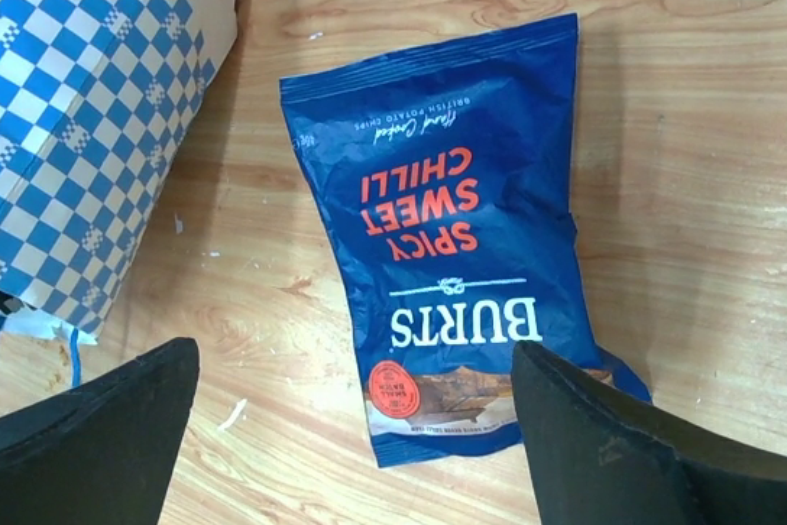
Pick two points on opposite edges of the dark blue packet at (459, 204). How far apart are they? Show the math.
Real size ≈ 18.4 cm
Edges: (426, 47), (511, 444)
Apparent size = √((511 − 426)² + (444 − 47)²) = 406 px
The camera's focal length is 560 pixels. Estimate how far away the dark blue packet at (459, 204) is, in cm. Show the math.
Depth = focal length × real size ÷ apparent size = 560 × 18.4 ÷ 406 = 25.4 cm
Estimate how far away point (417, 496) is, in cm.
29.6
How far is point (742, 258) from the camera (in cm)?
22.1
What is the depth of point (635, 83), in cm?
24.1
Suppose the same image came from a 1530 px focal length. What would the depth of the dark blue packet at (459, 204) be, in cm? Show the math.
Depth = focal length × real size ÷ apparent size = 1530 × 18.4 ÷ 406 = 69.3 cm
